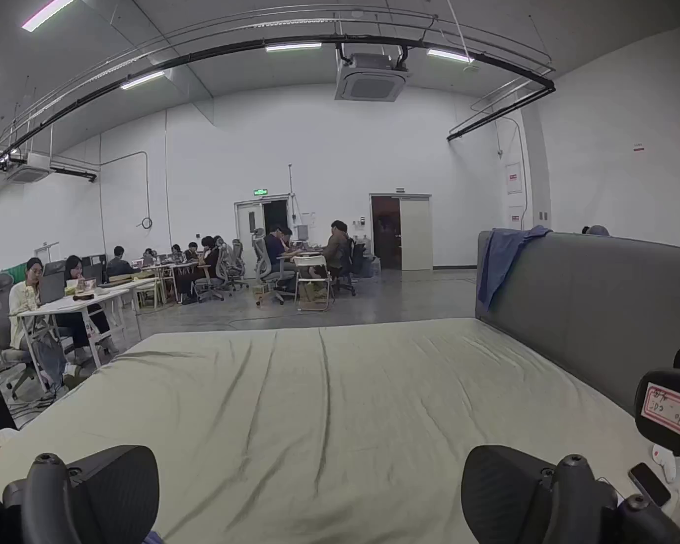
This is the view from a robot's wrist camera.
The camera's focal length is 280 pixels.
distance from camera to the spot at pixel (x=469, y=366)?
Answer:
96.5 cm.
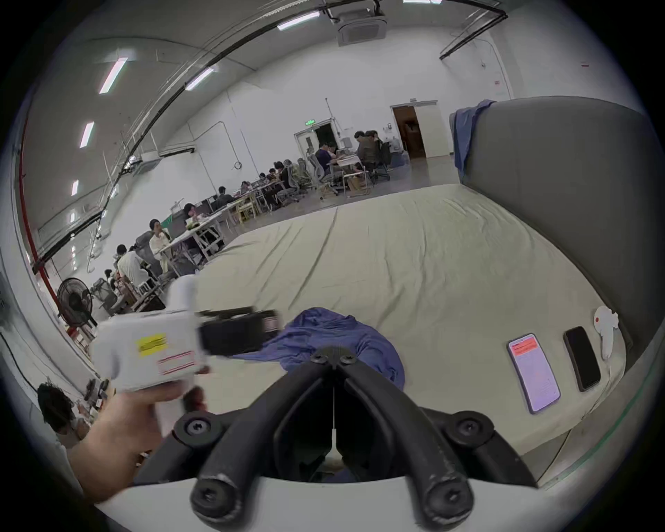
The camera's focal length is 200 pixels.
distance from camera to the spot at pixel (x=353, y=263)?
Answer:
71.9 cm.
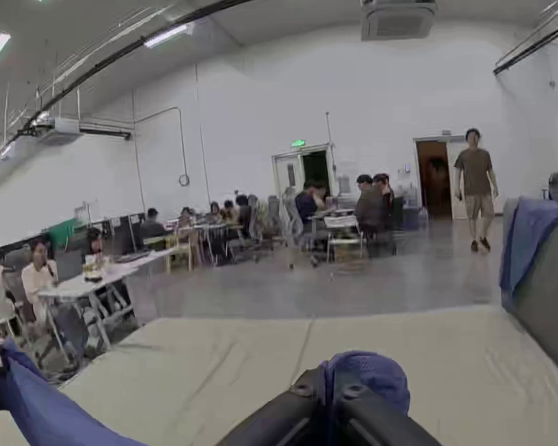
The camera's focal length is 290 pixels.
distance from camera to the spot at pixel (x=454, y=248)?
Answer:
410.6 cm.
